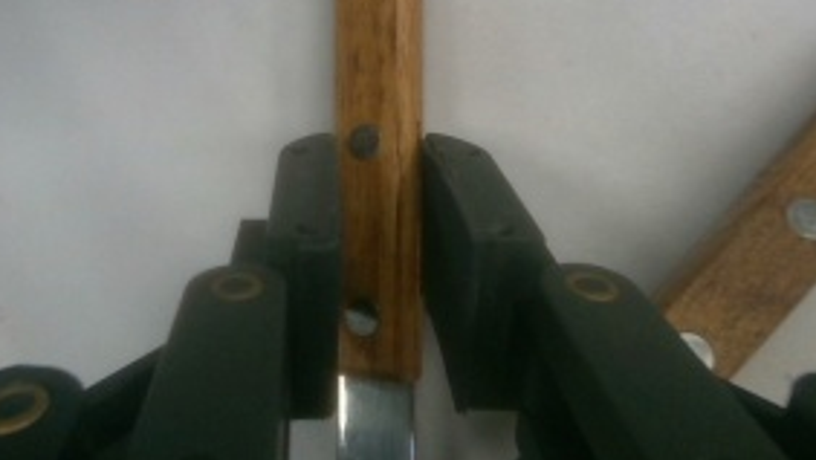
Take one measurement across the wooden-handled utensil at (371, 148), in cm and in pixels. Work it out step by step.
Actual span ≈ 1.2 cm
Edges: (337, 148), (421, 148)
Apparent span = 421 − 337 = 84 px
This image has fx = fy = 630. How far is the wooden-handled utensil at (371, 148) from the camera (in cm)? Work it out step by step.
Depth = focal length × actual span ÷ apparent span = 630 × 1.2 ÷ 84 = 9.0 cm
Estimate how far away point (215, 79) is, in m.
0.123
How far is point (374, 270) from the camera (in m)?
0.085
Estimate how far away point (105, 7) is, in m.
0.129
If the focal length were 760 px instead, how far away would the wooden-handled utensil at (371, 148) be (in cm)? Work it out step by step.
Depth = focal length × actual span ÷ apparent span = 760 × 1.2 ÷ 84 = 10.9 cm
